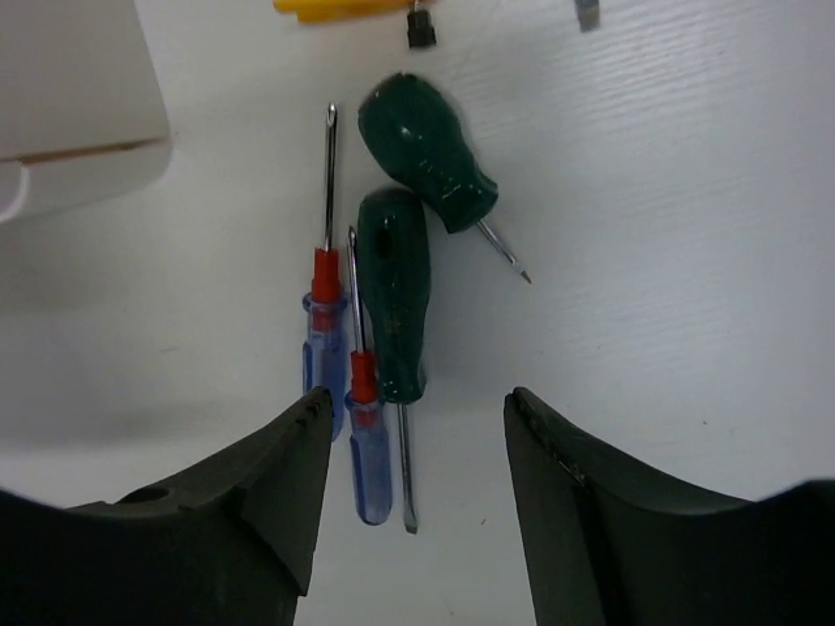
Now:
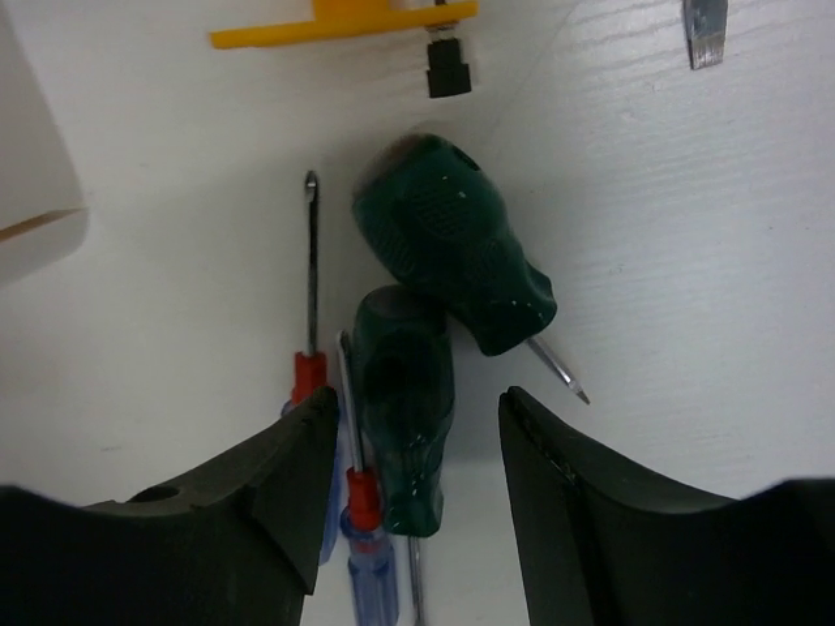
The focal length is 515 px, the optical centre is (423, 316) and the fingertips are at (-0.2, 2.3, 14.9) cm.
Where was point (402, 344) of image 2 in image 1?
[391, 232]
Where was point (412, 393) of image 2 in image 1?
[399, 271]
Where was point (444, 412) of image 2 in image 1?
[422, 287]
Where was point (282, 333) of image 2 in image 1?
[307, 233]
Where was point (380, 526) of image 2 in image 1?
[376, 399]
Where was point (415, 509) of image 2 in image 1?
[402, 372]
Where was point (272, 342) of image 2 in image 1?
[299, 242]
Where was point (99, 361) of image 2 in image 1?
[167, 270]
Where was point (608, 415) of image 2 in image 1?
[548, 295]
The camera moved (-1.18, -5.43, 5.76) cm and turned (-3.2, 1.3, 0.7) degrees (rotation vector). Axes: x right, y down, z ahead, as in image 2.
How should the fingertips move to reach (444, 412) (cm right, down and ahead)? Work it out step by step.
Match in image 1: (422, 287)
Lens distortion: small
Corrected for the turn = (422, 287) rotated by (3.2, -1.3, -0.7) degrees = (410, 258)
Disparity in y = 258 - 412 = -154 px
Pixels from centre = 258 - 316 = -58 px
Depth = (focal length * move down - pixels from centre * move ahead) / disparity = (515 * (-5.43) - (-58) * 5.76) / (-154) = (-2796.45 - (-334.08)) / (-154) = -2462.37 / (-154) = 16.0 cm
Right of the camera = (x - centre x) * depth / focal length = (444 - 423) * 16.0 / 515 = 0.7 cm
Down from the camera = (y - centre y) * depth / focal length = (412 - 316) * 16.0 / 515 = 3.0 cm
From the fingertips = (right, down, depth) - fingertips = (0.7, 3.0, 16.0) - (-0.2, 2.3, 14.9) = (0.9, 0.7, 1.1) cm
Between the fingers? maybe
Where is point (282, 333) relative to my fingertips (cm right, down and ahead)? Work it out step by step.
Match in image 1: (307, 233)
Lens distortion: small
Corrected for the turn = (307, 233) rotated by (3.2, -1.3, -0.7) degrees = (292, 204)
Disparity in y = 204 - 333 = -129 px
Pixels from centre = 204 - 316 = -112 px
Depth = (focal length * move down - pixels from centre * move ahead) / disparity = (515 * (-5.43) - (-112) * 5.76) / (-129) = (-2796.45 - (-645.12)) / (-129) = -2151.33 / (-129) = 16.7 cm
Right of the camera = (x - centre x) * depth / focal length = (282 - 423) * 16.7 / 515 = -4.6 cm
Down from the camera = (y - centre y) * depth / focal length = (333 - 316) * 16.7 / 515 = 0.6 cm
From the fingertips = (right, down, depth) - fingertips = (-4.6, 0.6, 16.7) - (-0.2, 2.3, 14.9) = (-4.4, -1.7, 1.8) cm
Between the fingers? no
